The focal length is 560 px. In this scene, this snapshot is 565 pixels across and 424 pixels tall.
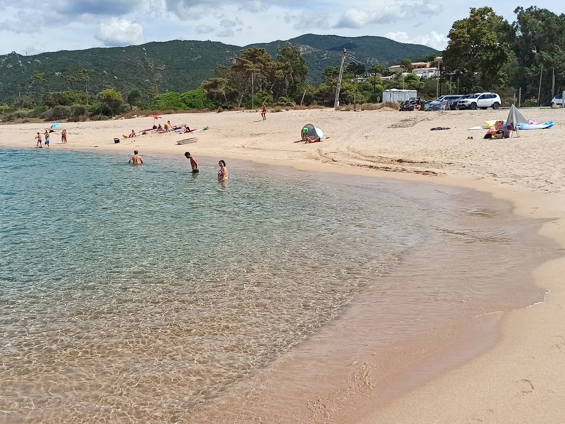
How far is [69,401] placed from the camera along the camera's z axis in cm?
475

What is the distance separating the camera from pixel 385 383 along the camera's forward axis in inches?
197

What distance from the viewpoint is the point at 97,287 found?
792cm

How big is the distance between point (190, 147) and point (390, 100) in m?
34.7

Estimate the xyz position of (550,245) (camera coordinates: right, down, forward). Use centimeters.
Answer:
(436, 55, 955)

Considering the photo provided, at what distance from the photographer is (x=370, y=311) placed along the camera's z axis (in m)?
6.92

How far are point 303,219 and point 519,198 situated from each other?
5.39 m

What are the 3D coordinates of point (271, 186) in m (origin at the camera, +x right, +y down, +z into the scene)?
(-0.38, -0.80, 17.83)

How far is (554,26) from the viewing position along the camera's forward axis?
62.0 meters

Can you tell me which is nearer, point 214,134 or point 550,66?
point 214,134

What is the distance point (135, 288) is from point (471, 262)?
5068 millimetres

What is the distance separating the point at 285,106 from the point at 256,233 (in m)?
42.9

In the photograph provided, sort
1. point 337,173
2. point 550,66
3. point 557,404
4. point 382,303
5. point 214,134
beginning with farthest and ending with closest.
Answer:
point 550,66, point 214,134, point 337,173, point 382,303, point 557,404

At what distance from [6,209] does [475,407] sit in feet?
44.4

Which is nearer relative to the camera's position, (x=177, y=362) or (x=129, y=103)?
(x=177, y=362)

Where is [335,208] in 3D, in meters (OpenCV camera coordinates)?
(1.29, -0.09, 13.94)

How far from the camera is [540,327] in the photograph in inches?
239

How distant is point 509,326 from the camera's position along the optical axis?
6.17 meters

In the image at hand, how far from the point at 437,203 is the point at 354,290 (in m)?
6.99

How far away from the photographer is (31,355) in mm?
5663

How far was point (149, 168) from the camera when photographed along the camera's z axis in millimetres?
23736

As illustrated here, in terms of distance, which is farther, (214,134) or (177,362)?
(214,134)

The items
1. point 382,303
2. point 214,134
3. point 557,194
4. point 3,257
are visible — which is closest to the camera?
point 382,303
